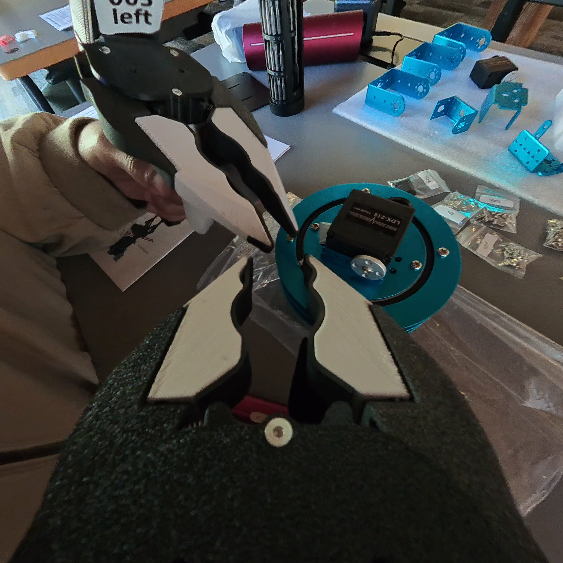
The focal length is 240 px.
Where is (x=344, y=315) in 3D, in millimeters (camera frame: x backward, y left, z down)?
(-89, -24, 13)

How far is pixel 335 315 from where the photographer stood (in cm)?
8.9

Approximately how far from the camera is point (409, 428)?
56mm

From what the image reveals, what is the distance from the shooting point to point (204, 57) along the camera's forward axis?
0.500 meters

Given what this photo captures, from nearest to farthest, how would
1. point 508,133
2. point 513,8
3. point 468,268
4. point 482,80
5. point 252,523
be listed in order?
1. point 252,523
2. point 468,268
3. point 508,133
4. point 482,80
5. point 513,8

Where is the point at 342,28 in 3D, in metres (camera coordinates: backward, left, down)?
(-0.384, -0.099, -0.412)

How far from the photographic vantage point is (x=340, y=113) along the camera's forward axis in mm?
356

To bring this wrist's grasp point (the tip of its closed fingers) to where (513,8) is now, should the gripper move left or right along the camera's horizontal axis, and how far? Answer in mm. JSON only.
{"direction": "right", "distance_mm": 931}

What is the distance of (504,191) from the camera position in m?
0.261

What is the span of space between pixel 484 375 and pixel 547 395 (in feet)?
0.132

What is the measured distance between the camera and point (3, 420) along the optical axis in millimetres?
149

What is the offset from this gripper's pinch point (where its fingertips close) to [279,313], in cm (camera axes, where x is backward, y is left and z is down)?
(-6.9, 0.1, 4.6)

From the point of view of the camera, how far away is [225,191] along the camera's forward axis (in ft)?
0.434

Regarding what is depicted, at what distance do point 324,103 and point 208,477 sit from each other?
469 millimetres

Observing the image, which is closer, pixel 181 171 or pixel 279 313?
pixel 181 171

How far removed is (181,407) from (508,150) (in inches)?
16.35

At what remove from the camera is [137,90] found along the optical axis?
136 millimetres

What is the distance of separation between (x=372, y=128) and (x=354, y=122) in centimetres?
3.2

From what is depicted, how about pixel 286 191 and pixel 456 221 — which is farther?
pixel 286 191

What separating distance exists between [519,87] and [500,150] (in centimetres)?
9.0

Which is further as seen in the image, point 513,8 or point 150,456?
point 513,8

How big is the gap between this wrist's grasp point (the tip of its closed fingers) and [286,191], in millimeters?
176

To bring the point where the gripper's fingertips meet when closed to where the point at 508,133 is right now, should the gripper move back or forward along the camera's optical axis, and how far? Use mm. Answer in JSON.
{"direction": "forward", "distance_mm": 143}

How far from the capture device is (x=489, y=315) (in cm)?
20.2

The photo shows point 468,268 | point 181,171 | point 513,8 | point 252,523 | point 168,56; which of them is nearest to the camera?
point 252,523

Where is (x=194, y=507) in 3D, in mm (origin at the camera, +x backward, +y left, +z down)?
(-41, 15, 40)

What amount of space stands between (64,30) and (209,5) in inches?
19.78
